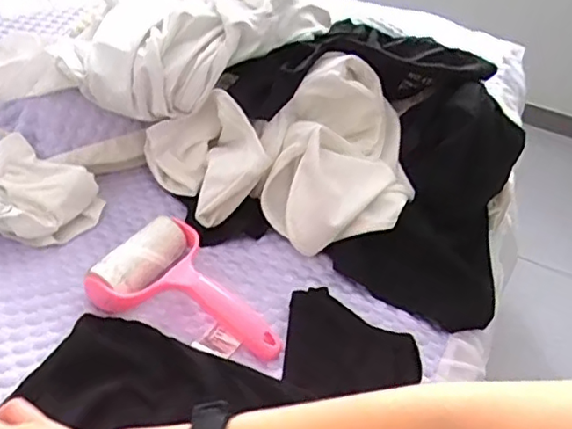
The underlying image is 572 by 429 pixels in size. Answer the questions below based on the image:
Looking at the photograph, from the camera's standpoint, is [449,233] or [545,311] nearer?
[449,233]

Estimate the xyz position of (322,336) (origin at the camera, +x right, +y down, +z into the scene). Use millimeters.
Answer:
(36, 118, 583)

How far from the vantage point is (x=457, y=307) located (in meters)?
0.641

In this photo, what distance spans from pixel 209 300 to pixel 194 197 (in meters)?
0.184

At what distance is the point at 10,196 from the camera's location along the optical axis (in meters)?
0.652

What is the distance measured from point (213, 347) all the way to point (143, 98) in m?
0.303

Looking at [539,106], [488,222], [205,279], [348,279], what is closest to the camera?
[205,279]

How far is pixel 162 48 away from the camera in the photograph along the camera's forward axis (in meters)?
0.691

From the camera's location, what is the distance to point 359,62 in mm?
701

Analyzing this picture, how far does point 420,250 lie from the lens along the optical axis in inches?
25.15

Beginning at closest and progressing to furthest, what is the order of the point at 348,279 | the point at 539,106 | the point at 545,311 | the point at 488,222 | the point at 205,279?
the point at 205,279
the point at 348,279
the point at 488,222
the point at 545,311
the point at 539,106

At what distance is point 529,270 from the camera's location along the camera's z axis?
1.444 metres

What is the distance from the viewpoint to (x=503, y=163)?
2.292 feet

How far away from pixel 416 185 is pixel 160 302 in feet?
1.038

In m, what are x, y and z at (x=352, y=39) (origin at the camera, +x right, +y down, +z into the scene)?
(0.081, -0.212, 0.731)

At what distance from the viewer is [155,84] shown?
67.8cm

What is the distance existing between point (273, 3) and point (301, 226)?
0.977ft

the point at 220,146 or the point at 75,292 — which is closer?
the point at 75,292

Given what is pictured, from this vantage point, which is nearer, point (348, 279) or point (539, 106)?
point (348, 279)

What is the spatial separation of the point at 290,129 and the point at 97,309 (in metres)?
0.294

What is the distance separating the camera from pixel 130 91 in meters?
0.689

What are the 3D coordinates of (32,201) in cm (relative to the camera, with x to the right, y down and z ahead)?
(-27.3, -1.4, 64.4)

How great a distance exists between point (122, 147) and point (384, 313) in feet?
1.246
